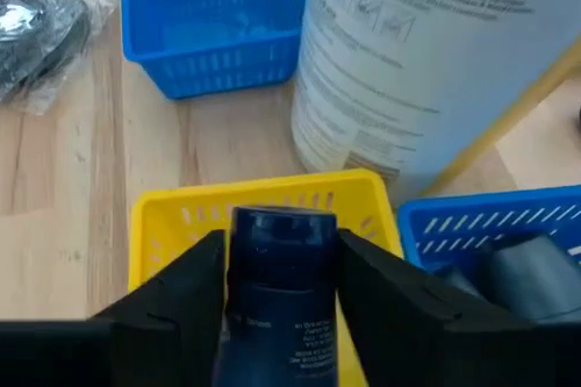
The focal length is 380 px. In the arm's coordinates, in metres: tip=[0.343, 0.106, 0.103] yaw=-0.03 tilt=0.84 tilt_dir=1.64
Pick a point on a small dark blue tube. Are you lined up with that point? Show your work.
Small dark blue tube: pixel (282, 273)
Going straight down, the gripper lands at: (277, 243)
Offset right in the picture ≈ 0.001 m
Offset up in the picture ≈ -0.013 m
Picture right, in the arm's axes = (cos(yaw), sin(yaw)) = (cos(-0.03), sin(-0.03)) = (1.000, -0.030)
Picture up, in the arm's axes = (-sin(yaw), cos(yaw)) = (0.030, 1.000)
Move = offset right × picture right + offset up × picture up = 0.001 × (1.000, -0.030) + (-0.013) × (0.030, 1.000) = (0.001, -0.013) m
New position = tip + move = (0.343, 0.106) + (0.001, -0.013) = (0.344, 0.093) m
Distance to move = √(0.001² + (-0.013)²) = 0.013 m
Lined up (within 0.02 m)? 0.013 < 0.02, so yes
